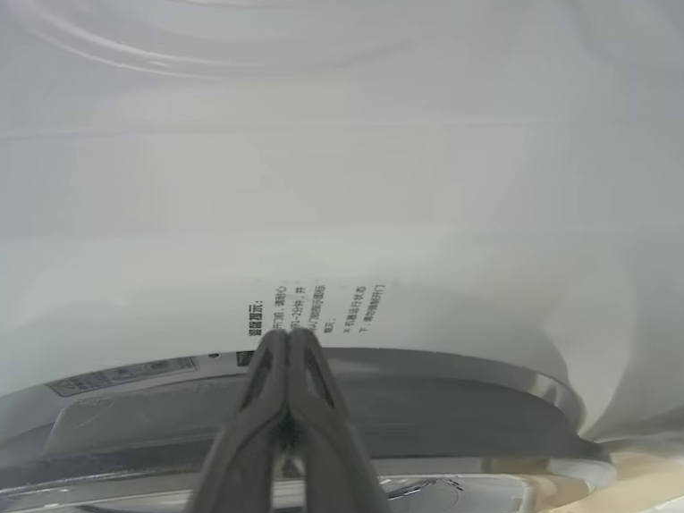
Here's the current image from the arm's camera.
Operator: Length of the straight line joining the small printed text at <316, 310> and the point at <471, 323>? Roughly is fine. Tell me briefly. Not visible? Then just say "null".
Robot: It comes to 7 cm.
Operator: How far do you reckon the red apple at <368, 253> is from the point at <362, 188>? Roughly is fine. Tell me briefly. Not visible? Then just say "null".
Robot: null
